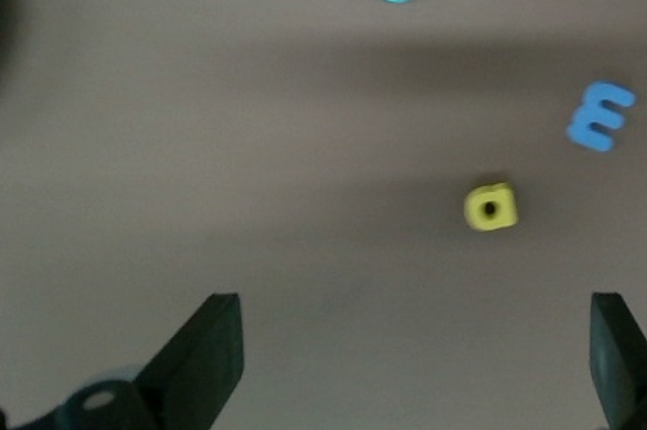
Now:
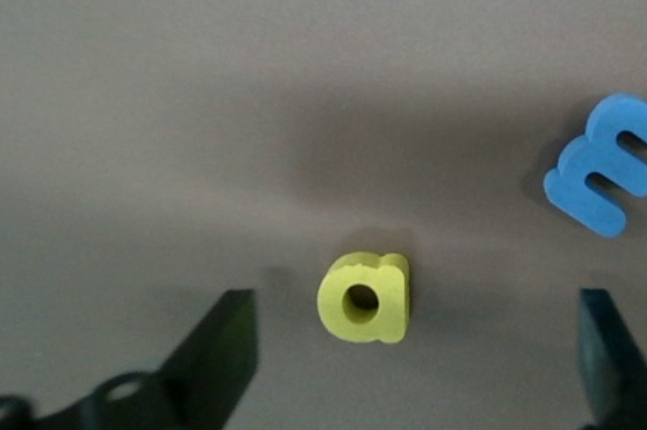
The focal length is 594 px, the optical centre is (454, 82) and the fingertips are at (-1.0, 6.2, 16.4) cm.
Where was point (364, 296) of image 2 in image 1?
[490, 206]
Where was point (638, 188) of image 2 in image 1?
[615, 125]
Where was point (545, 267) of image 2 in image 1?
[576, 173]
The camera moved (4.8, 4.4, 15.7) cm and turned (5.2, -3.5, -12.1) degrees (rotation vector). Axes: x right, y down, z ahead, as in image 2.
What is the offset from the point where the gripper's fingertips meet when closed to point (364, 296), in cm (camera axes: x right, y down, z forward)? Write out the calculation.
Match in image 1: (490, 206)
Lens distortion: small
With the camera's turn undone = (490, 206) rotated by (-5.2, 3.5, 12.1) degrees = (494, 273)
Disparity in x = 494 − 364 = 130 px
Pixels from centre = 494 − 454 = 40 px
Depth = (focal length × move right − pixels from centre × move ahead) / disparity = (594 × 4.8 − 40 × 15.7) / 130 = (2851.2 − 628) / 130 = 2223.2 / 130 = 17.1 cm
Right of the camera = (x − centre x) × depth / focal length = (364 − 454) × 17.1 / 594 = -2.6 cm
Down from the camera = (y − centre y) × depth / focal length = (296 − 82) × 17.1 / 594 = 6.2 cm
Offset = (right, down, depth) − fingertips = (-2.6, 6.2, 17.1) − (-1.0, 6.2, 16.4) = (-1.6, 0.0, 0.7) cm
Would the fingertips close on that exact spot? maybe
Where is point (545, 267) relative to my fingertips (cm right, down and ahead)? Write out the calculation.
Match in image 1: (576, 173)
Lens distortion: small
With the camera's turn undone = (576, 173) rotated by (-5.2, 3.5, 12.1) degrees = (589, 259)
Disparity in x = 589 − 545 = 44 px
Pixels from centre = 589 − 454 = 135 px
Depth = (focal length × move right − pixels from centre × move ahead) / disparity = (594 × 4.8 − 135 × 15.7) / 44 = (2851.2 − 2119.5) / 44 = 731.7 / 44 = 16.6 cm
Right of the camera = (x − centre x) × depth / focal length = (545 − 454) × 16.6 / 594 = 2.5 cm
Down from the camera = (y − centre y) × depth / focal length = (267 − 82) × 16.6 / 594 = 5.2 cm
Offset = (right, down, depth) − fingertips = (2.5, 5.2, 16.6) − (-1.0, 6.2, 16.4) = (3.5, -1.0, 0.2) cm
Would the fingertips close on that exact spot? maybe
